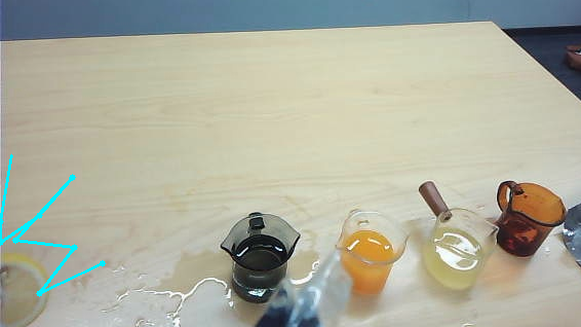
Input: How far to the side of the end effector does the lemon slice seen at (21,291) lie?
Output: left 202 mm
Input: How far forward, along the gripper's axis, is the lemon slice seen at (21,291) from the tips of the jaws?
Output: 150 mm
